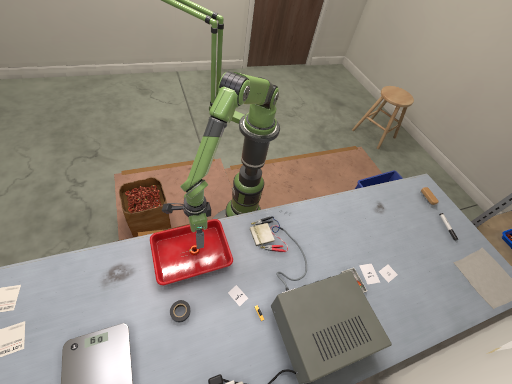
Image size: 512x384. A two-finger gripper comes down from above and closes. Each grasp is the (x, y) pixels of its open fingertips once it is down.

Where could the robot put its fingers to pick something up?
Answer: [[166, 316], [193, 305]]

